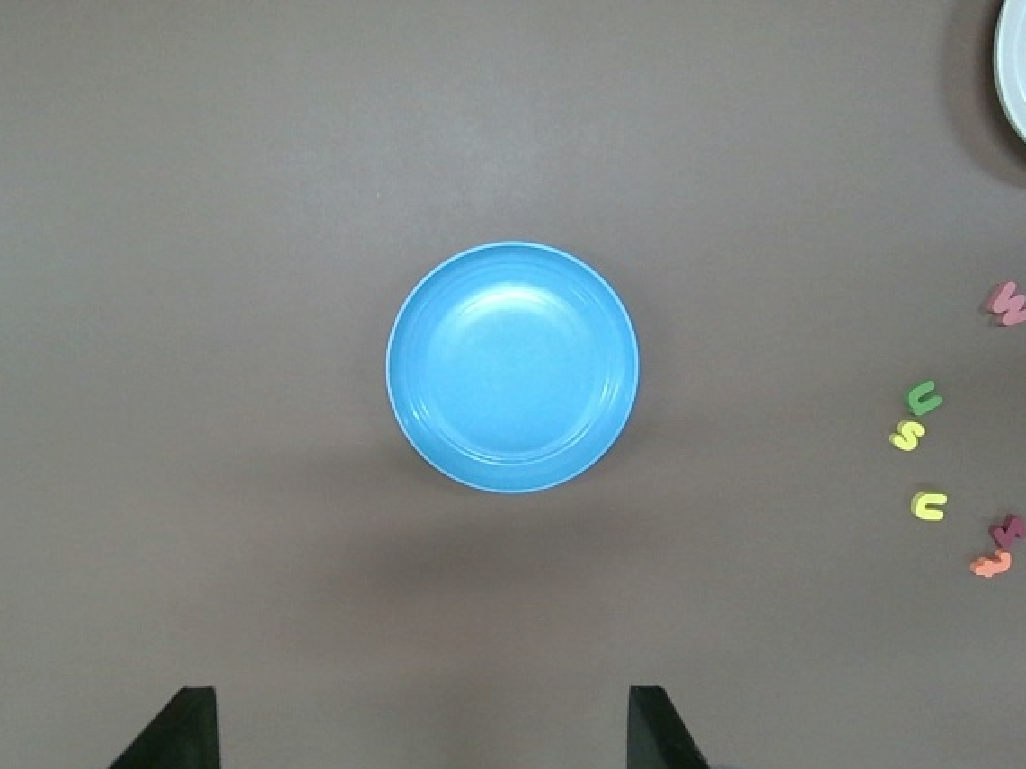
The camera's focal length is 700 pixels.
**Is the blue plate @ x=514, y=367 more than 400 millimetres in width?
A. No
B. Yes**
A.

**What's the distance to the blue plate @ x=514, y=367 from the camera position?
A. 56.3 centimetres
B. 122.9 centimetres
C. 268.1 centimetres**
A.

